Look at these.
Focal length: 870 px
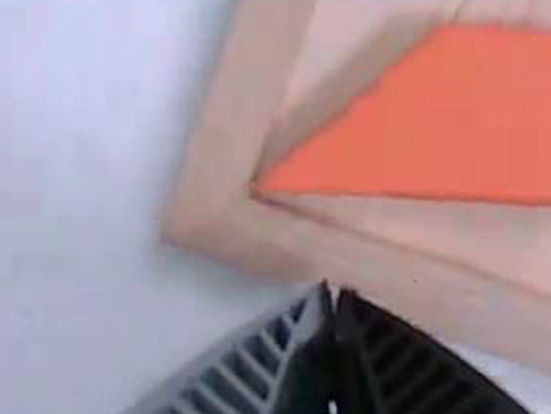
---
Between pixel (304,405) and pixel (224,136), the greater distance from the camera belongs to pixel (224,136).
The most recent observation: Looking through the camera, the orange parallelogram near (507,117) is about 5 in away.
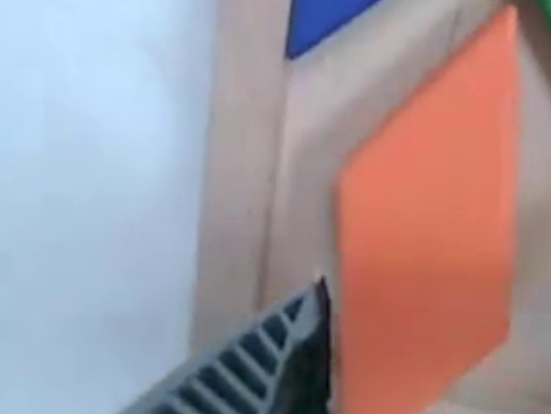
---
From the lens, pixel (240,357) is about 4 in away.
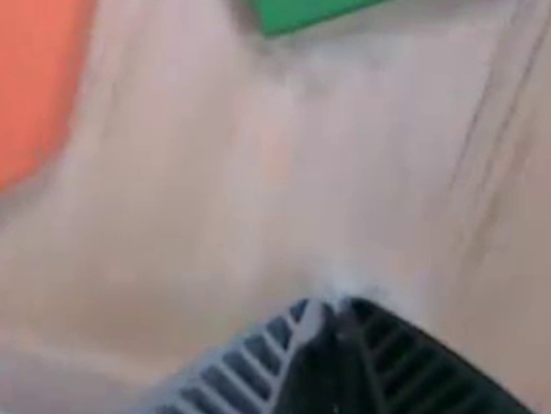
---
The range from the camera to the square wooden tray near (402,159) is 5 in.
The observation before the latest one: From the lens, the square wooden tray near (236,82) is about 5 in away.
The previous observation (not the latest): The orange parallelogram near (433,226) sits 5 in from the camera.
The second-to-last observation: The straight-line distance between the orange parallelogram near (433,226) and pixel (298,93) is 1 in.
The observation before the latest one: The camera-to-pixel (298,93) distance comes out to 5 in.
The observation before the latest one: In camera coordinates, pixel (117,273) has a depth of 6 in.
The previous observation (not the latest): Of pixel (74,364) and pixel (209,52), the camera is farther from pixel (74,364).
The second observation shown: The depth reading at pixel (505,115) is 5 in.
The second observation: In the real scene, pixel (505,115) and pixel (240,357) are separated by 2 in, point to point.
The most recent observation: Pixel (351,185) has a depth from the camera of 5 in.
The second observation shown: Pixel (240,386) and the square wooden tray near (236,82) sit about 2 in from each other.
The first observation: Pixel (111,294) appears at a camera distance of 6 in.
